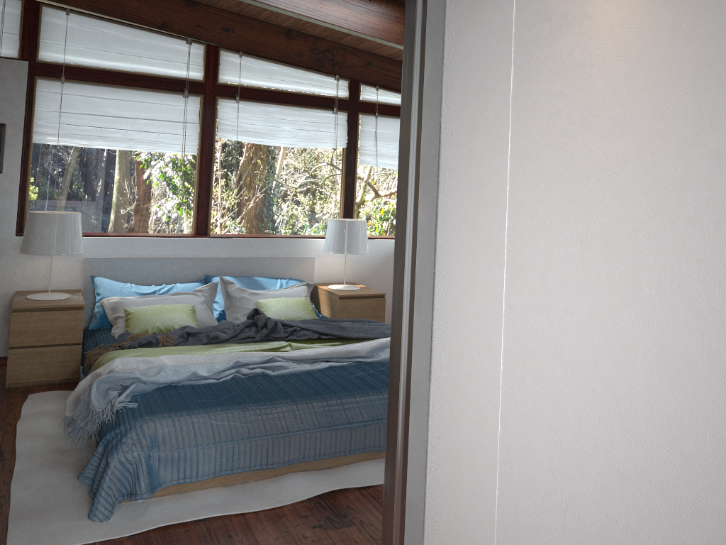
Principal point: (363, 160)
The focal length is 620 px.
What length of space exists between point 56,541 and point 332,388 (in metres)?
1.40

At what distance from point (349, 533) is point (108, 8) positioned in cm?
419

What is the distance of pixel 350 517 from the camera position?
2560 millimetres

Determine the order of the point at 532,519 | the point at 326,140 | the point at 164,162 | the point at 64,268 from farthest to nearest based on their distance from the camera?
the point at 326,140 → the point at 164,162 → the point at 64,268 → the point at 532,519

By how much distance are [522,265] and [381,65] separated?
512cm

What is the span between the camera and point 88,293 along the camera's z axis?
4666mm

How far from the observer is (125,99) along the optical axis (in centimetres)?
496

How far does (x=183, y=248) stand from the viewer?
5029 mm

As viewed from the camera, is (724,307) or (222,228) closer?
(724,307)

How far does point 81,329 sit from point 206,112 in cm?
200

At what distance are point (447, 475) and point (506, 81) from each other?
801 millimetres

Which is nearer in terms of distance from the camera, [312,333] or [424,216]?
[424,216]

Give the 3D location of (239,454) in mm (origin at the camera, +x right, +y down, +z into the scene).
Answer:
(-552, 1313, 2761)

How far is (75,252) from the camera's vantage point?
426 cm

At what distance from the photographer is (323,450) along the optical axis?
9.66 ft

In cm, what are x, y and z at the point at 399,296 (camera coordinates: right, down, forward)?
(8, 30, 136)

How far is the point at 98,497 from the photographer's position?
245cm

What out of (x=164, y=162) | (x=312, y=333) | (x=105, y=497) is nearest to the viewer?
(x=105, y=497)

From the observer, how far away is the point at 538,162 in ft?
3.55

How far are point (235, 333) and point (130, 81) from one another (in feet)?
7.58

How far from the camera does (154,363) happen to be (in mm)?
3292

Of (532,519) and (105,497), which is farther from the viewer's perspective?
(105,497)

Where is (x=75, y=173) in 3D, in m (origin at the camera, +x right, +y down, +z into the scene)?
(-2.23, 0.10, 4.81)
